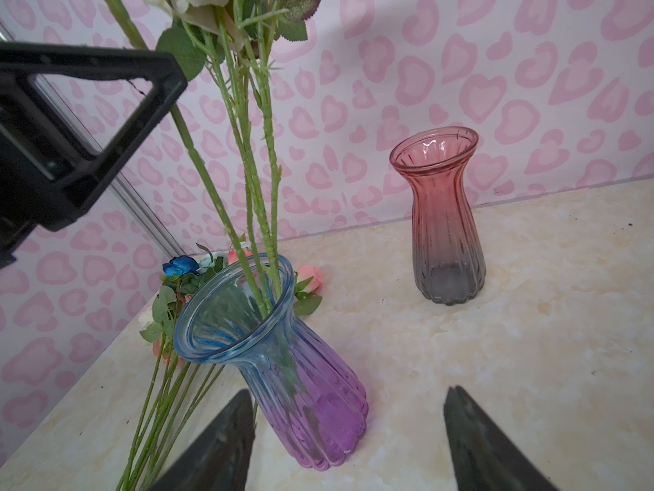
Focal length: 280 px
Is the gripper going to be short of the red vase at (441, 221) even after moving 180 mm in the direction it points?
Yes.
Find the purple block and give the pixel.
Not in frame.
